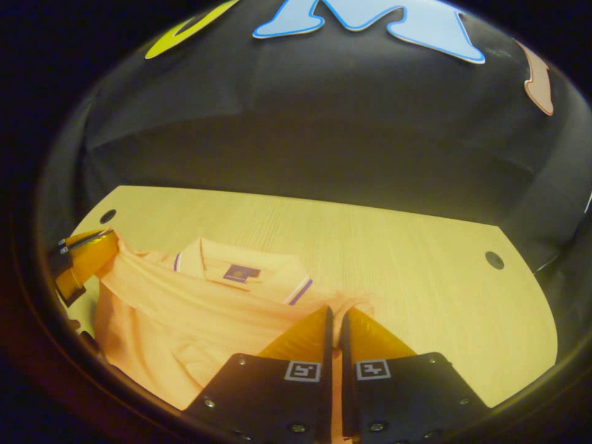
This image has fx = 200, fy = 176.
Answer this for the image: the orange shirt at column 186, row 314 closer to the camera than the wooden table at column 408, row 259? yes
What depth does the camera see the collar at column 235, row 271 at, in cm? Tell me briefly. Close to 22.7 cm.
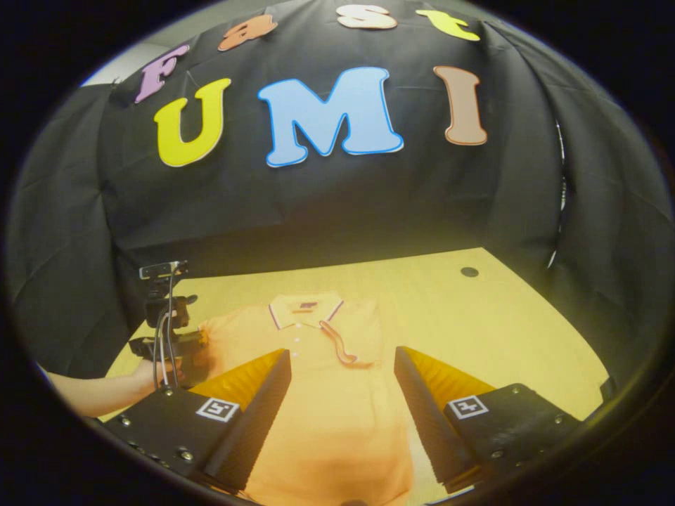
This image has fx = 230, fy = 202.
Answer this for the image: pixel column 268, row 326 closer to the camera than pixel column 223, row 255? yes
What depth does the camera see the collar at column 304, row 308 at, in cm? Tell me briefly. Close to 48.7 cm.
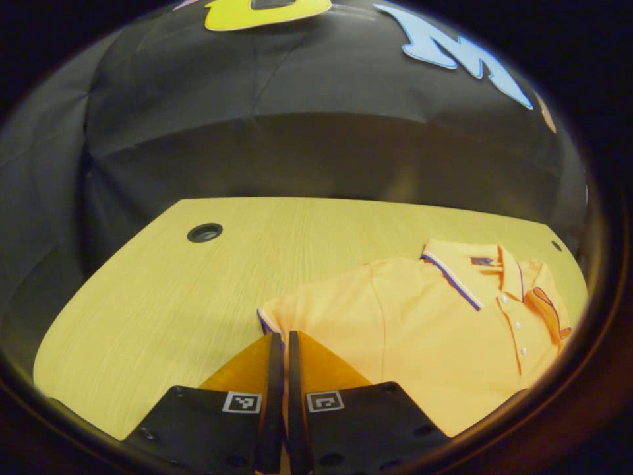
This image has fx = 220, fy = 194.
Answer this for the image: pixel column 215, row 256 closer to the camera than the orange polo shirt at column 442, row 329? no
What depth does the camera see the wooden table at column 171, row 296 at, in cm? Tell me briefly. Close to 16.9 cm.
